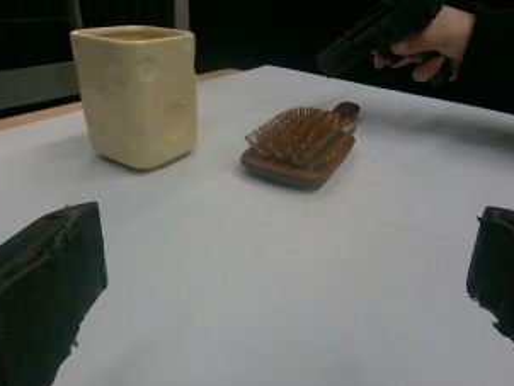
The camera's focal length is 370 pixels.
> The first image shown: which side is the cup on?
Left.
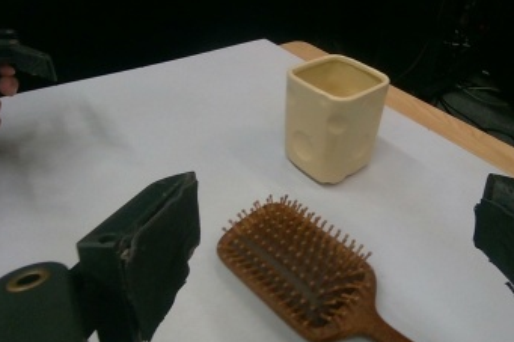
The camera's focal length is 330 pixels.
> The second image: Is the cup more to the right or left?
Right.
